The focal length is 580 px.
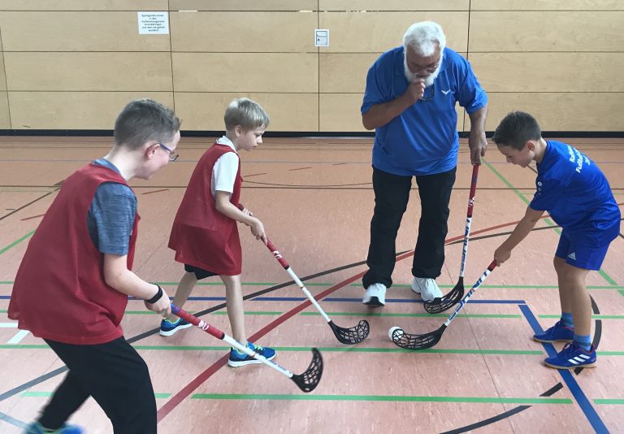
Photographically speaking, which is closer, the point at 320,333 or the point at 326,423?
the point at 326,423

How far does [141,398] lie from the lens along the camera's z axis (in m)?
1.76

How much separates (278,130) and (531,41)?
12.8ft

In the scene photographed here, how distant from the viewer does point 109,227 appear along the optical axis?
5.21 ft

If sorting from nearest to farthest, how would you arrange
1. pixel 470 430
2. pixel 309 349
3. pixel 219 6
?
pixel 470 430 < pixel 309 349 < pixel 219 6

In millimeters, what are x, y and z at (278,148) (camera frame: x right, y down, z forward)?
(-474, -965, 8148)

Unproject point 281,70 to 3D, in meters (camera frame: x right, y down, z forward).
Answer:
(-0.45, -2.18, 8.59)

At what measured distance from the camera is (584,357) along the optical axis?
104 inches

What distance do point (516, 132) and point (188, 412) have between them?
183 cm

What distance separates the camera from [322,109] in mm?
8750

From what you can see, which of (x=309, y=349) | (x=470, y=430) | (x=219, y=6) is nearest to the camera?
(x=470, y=430)

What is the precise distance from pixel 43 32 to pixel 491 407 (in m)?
8.49

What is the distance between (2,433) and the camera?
219cm

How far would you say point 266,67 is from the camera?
8.58 m

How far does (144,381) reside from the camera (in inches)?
69.6

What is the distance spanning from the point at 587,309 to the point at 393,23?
21.5 feet

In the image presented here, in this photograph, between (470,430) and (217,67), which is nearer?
(470,430)

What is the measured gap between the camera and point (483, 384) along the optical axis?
8.32 ft

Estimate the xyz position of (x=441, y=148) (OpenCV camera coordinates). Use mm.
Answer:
(689, -365, 3080)

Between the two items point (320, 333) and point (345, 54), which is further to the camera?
point (345, 54)

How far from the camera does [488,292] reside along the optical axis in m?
3.42

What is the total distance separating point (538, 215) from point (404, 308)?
0.98 m

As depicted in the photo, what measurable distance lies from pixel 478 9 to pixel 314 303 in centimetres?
679
